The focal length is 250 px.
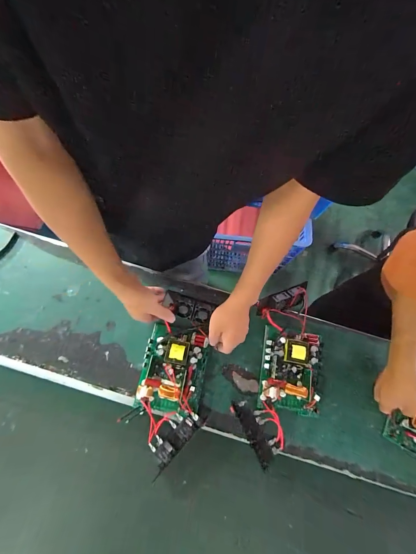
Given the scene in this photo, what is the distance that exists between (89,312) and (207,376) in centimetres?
28.9

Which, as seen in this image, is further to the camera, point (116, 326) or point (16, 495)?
point (16, 495)

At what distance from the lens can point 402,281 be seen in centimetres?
38.2

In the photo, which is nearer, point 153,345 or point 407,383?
point 407,383

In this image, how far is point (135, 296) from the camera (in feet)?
1.512

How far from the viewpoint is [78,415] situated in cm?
90.4

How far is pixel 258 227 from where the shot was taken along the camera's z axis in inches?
16.49

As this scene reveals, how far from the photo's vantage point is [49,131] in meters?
0.303

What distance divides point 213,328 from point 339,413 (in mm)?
311

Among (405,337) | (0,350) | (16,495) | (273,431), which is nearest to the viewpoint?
(405,337)

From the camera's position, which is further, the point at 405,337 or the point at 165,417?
the point at 165,417

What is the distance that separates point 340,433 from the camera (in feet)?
1.617

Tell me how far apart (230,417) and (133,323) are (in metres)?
0.279

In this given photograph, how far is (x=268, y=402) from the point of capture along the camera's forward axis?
49.9 cm

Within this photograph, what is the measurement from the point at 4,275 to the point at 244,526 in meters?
0.797

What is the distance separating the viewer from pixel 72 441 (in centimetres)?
86.4

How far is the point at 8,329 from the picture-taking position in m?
0.533

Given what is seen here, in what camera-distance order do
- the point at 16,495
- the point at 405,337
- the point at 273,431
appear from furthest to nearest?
the point at 16,495, the point at 273,431, the point at 405,337

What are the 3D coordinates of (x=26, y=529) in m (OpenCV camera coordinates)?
(-0.503, 0.700, 0.699)

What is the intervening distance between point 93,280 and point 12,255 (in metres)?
0.198

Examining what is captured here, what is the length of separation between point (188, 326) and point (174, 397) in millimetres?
137

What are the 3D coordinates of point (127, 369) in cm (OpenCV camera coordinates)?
(-16.7, 19.1, 52.3)

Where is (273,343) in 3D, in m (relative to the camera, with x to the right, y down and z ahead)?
(0.140, 0.141, 0.534)
